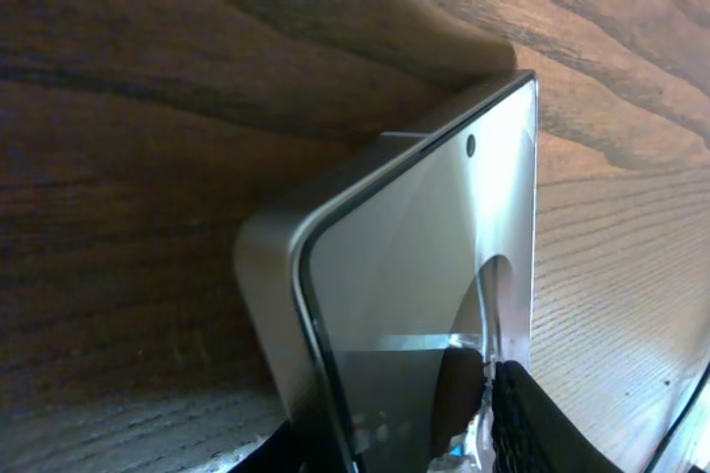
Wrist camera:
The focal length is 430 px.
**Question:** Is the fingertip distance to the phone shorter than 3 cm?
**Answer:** no

